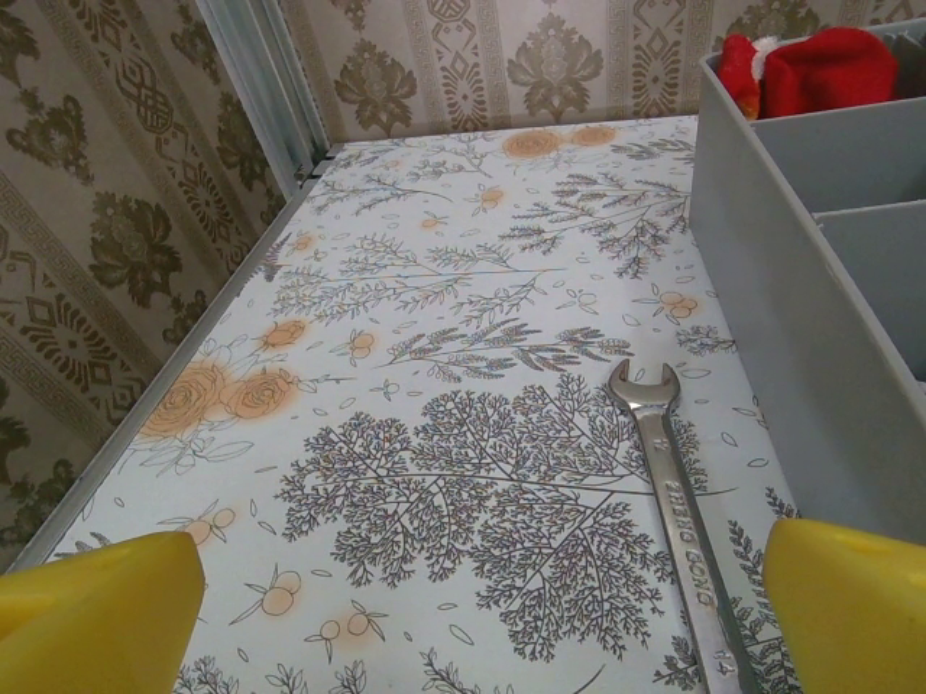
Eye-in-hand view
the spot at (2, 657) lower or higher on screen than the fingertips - lower
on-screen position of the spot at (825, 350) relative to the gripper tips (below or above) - above
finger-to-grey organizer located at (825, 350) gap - 107 mm
